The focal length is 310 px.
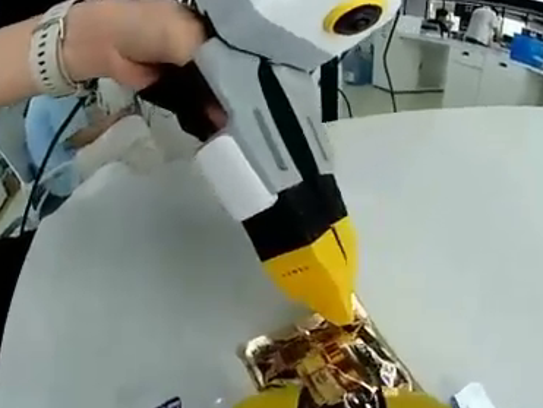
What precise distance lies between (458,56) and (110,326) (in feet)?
9.48

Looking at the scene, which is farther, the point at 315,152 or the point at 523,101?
the point at 523,101

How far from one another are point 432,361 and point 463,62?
279.4 cm

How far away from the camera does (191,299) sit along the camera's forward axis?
168 millimetres

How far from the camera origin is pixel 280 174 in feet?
0.37

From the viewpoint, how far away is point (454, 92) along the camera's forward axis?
7.429ft

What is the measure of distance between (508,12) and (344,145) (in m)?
5.56

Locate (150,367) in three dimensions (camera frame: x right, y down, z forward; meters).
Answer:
(-0.066, 0.078, 0.133)

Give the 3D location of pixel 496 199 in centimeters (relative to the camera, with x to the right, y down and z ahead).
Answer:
(18.5, -1.0, 20.8)

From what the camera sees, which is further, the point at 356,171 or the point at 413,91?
the point at 413,91

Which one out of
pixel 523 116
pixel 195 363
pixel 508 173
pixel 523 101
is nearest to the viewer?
pixel 195 363

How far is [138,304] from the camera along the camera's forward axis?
170 mm

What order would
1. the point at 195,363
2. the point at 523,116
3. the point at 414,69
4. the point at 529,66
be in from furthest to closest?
the point at 414,69
the point at 529,66
the point at 523,116
the point at 195,363

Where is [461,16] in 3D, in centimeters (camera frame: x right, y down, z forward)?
(267.4, -312.7, 353.7)

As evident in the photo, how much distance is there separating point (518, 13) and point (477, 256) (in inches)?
223.54

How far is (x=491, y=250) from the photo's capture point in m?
0.16

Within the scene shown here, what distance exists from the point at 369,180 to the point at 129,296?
0.20 metres

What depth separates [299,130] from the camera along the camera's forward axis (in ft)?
0.47

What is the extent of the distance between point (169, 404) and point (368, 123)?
1.179ft

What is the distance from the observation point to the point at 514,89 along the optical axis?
5.453ft

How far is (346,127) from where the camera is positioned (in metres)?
0.36

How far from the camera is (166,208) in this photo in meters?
0.26

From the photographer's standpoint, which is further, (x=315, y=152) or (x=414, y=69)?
(x=414, y=69)
